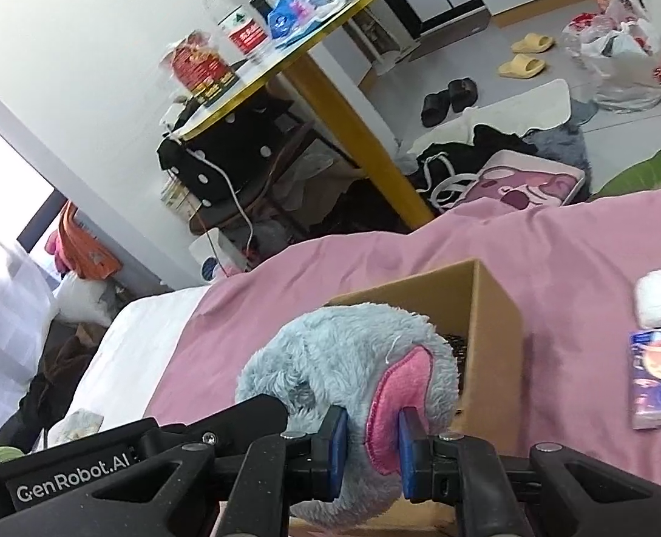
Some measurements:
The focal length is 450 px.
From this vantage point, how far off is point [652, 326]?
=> 25.7 centimetres.
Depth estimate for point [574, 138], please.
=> 111.9 centimetres.
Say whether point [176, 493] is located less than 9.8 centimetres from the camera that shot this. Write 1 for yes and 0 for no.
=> 1
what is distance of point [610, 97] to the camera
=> 105.3 centimetres.
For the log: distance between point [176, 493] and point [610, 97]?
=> 139.0 centimetres.
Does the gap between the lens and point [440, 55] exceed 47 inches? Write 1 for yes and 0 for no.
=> 1
